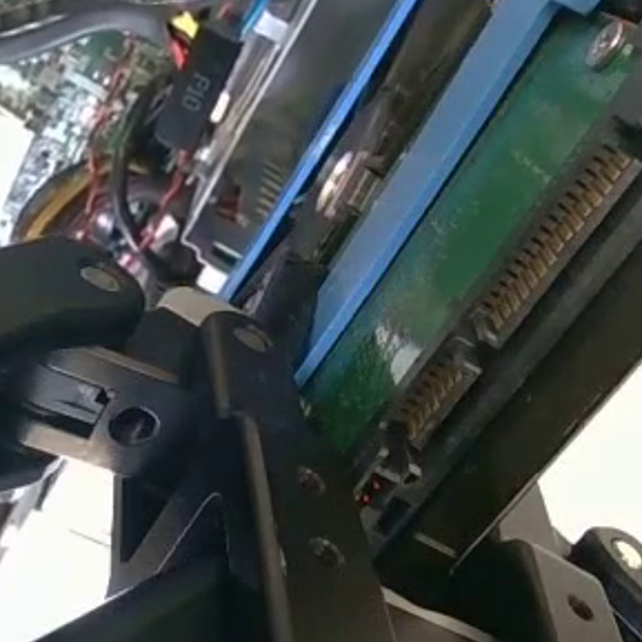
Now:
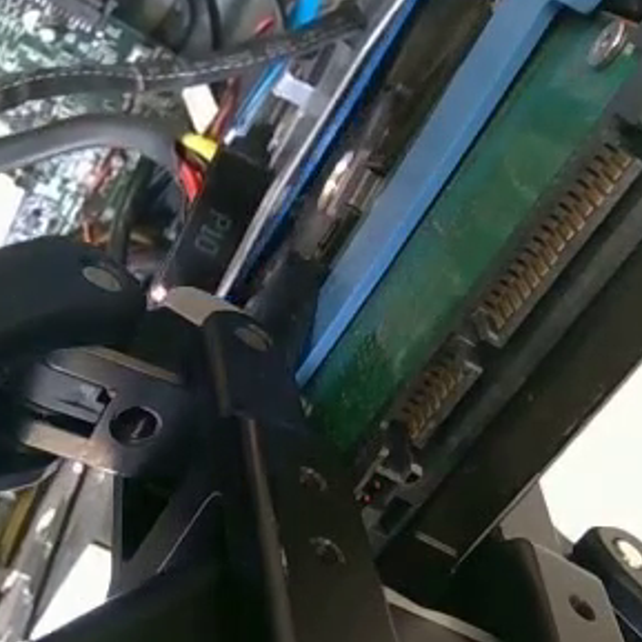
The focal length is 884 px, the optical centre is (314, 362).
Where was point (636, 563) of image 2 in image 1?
on the gripper
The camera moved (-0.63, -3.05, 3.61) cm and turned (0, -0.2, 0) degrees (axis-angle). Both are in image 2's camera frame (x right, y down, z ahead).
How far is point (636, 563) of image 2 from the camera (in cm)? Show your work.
In image 1: it moves with the camera, so can't triangulate
Estimated depth ≈ 11.9 cm
